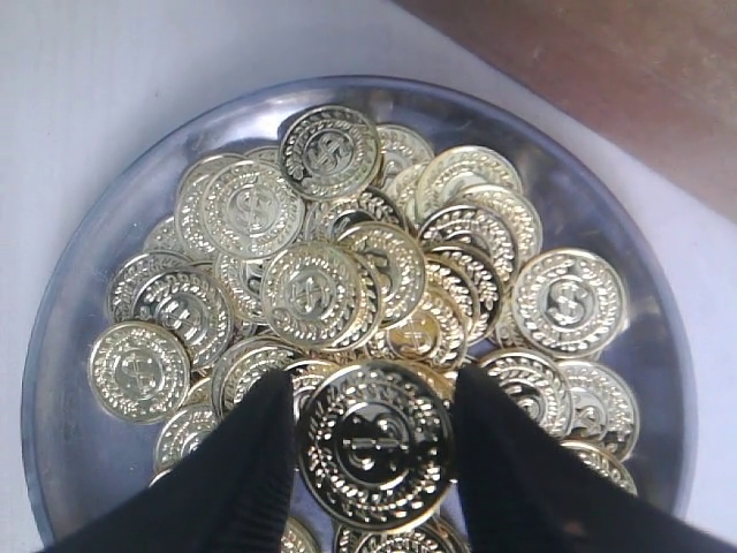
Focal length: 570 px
depth at the box located at x=599, y=69: 16.0 cm
the shiny silver plate located at x=73, y=442 observed depth: 18.3 cm
foreground pick, the spot at x=627, y=73 vs the spot at x=233, y=292: the spot at x=627, y=73
the spot at x=491, y=441 depth estimate: 8.9 cm
range to the spot at x=126, y=69: 20.5 cm
the spot at x=392, y=197 distance to camera: 18.5 cm
the spot at x=610, y=442 depth value: 17.3 cm
depth to the spot at x=47, y=494: 17.9 cm
